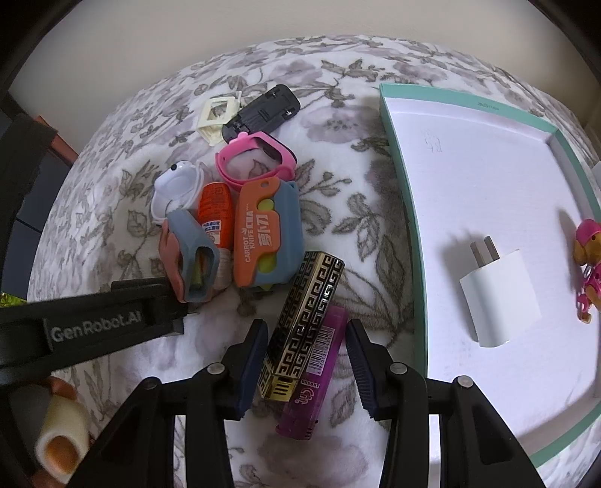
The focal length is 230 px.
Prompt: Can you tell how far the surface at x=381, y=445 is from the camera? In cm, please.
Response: Roughly 9.5 centimetres.

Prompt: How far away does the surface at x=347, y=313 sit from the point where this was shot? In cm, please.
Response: Estimated at 12.1 centimetres.

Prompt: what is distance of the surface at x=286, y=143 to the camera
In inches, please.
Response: About 6.7 inches from the camera.

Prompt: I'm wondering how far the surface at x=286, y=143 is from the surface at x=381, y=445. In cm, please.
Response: Roughly 22.2 centimetres.

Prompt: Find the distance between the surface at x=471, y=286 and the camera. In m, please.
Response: Looks like 0.095 metres.

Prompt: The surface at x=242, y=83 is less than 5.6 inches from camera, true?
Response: no

